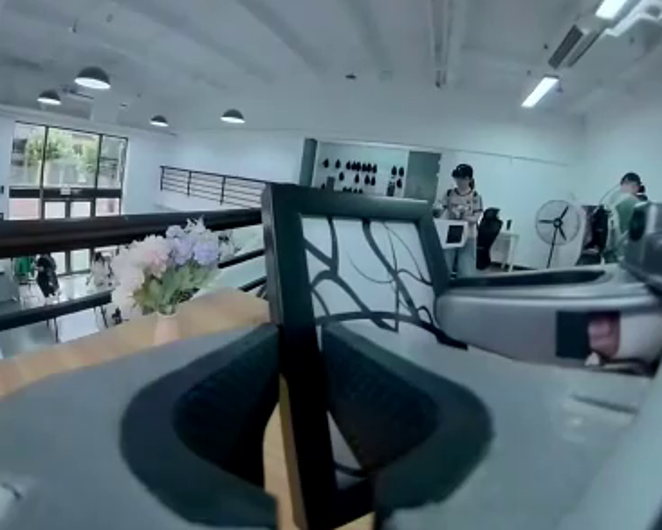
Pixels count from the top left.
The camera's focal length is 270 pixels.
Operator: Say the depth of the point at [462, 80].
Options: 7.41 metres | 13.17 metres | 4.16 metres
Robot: 4.16 metres
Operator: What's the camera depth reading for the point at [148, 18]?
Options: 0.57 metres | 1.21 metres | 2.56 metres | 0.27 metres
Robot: 2.56 metres
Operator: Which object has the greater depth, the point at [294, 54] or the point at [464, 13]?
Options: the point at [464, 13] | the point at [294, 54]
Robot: the point at [294, 54]
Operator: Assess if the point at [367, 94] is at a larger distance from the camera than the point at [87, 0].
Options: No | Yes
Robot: Yes
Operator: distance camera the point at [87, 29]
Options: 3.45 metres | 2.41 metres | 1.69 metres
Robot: 2.41 metres
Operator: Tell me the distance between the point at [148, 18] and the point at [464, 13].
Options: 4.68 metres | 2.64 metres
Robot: 4.68 metres
